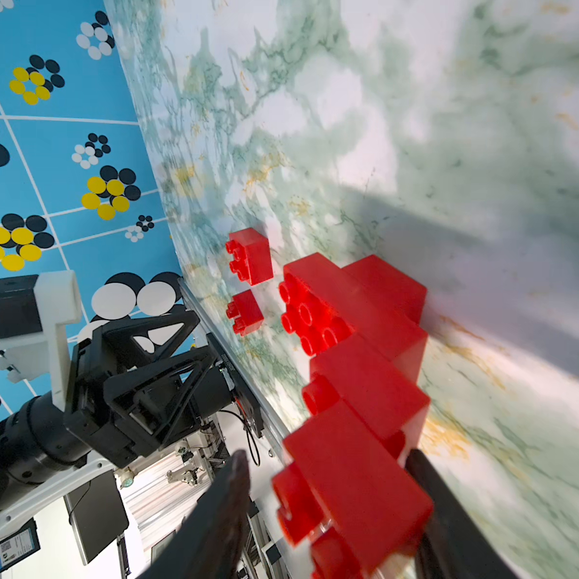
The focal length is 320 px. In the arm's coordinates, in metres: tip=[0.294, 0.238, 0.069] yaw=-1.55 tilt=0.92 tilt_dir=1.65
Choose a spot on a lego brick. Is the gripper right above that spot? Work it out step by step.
Lego brick: at (246, 245)
Going straight down, the gripper lands at: (448, 370)
Error right in the picture ~ -0.154 m
Error up in the picture ~ 0.001 m
Picture right, in the arm's axes = (cos(yaw), sin(yaw)) = (cos(-1.55), sin(-1.55)) = (0.021, -1.000)
Picture up, in the arm's axes = (-sin(yaw), cos(yaw)) = (1.000, 0.021)
Move = error right * picture right + error up * picture up = -0.154 * (0.021, -1.000) + 0.001 * (1.000, 0.021) = (-0.002, 0.154) m
Goal = tip + move = (0.294, 0.238) + (-0.002, 0.154) = (0.292, 0.392) m
Distance to move = sqrt((-0.002)**2 + 0.154**2) = 0.154 m
Lined up (within 0.02 m)? 0.154 >= 0.02, so no
